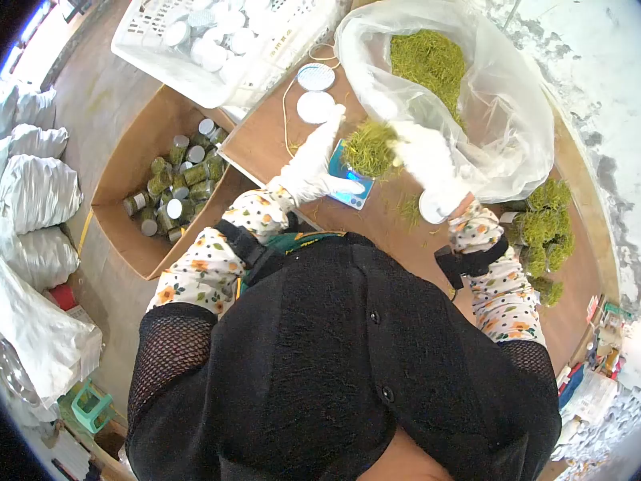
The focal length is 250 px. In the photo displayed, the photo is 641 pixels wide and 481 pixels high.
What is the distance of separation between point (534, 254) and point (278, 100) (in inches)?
28.06

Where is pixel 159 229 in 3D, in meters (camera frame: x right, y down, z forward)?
(-0.794, -0.049, 1.027)

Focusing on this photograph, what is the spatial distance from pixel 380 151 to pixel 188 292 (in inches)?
13.12

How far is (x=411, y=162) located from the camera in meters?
0.309

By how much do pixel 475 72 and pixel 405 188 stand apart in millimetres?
347

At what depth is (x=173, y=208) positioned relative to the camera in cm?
91.1

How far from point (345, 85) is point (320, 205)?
0.289 metres

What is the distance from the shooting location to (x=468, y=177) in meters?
0.404

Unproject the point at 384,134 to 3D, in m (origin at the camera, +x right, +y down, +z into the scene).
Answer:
(0.087, -0.149, 0.315)

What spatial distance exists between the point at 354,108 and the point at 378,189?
20.0 cm

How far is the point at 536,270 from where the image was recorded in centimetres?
43.7

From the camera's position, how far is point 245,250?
1.063 feet

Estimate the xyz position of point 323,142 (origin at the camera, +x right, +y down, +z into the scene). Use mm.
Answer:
(3, -149, 356)

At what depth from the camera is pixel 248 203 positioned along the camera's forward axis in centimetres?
32.9

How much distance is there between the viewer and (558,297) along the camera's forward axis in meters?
0.453

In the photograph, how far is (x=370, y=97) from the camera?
432mm

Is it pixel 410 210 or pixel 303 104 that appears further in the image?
pixel 410 210

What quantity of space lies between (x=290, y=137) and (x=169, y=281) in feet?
1.240

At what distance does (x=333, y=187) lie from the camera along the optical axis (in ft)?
1.205
